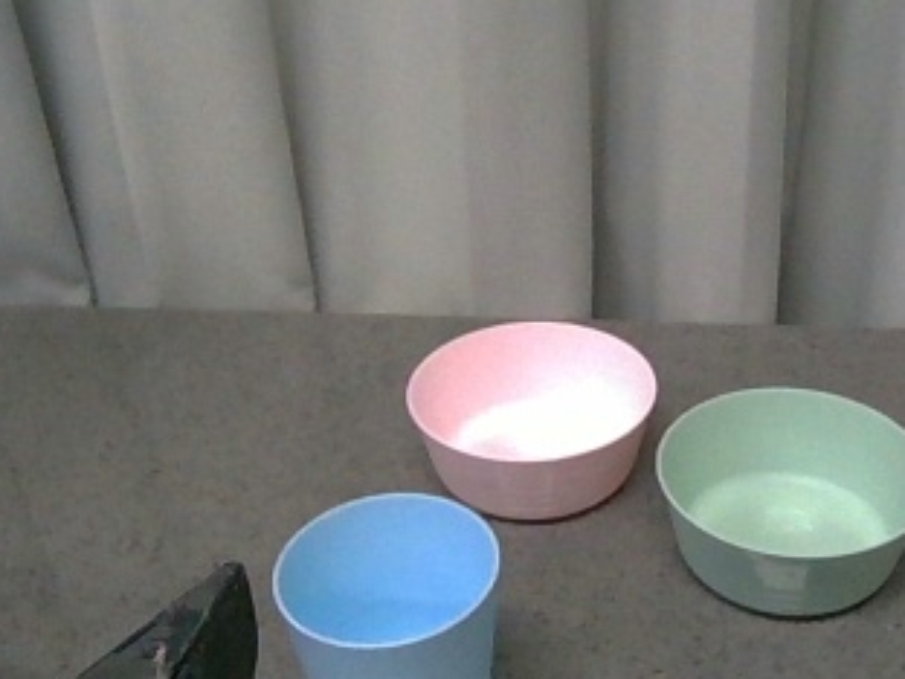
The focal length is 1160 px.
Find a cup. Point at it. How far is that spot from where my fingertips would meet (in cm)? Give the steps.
Where the fingertips would meet: pixel (701, 595), depth ≈ 10.0 cm
Cup: pixel (387, 584), depth ≈ 44.3 cm
Ahead = object depth - fingertip depth = 44.3 - 10.0 = 34.3 cm
Right of the fingertips ≈ -9.4 cm
Down from the fingertips ≈ 7.3 cm
Distance = √(ahead² + right² + down²) = √(34.3² + (-9.4)² + 7.3²) = 36.3 cm
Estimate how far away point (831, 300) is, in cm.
72.8
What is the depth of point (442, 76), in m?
0.633
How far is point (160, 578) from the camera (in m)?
0.512
